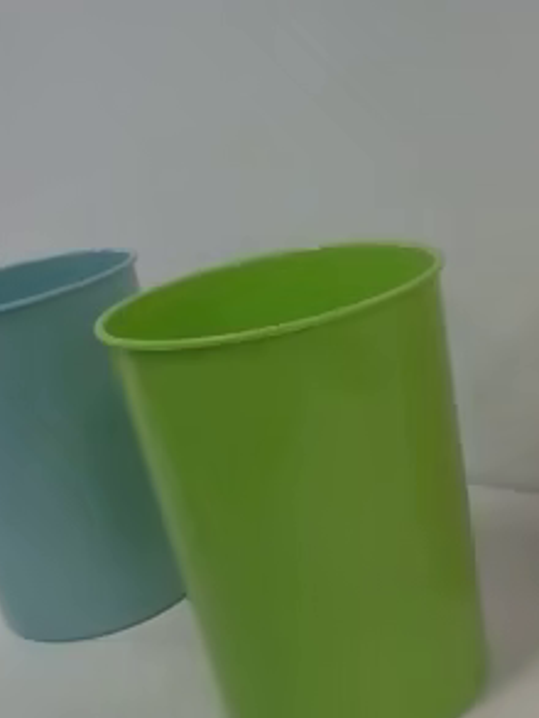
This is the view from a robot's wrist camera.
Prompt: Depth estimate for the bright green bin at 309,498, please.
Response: roughly 398 mm

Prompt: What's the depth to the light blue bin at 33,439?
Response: roughly 569 mm

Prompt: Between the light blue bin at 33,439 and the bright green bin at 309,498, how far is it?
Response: roughly 229 mm

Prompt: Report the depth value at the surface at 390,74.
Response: roughly 592 mm

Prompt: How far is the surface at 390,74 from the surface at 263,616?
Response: roughly 336 mm

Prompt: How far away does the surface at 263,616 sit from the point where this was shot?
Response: roughly 427 mm

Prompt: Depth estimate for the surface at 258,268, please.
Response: roughly 529 mm

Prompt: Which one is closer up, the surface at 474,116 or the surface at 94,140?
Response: the surface at 474,116

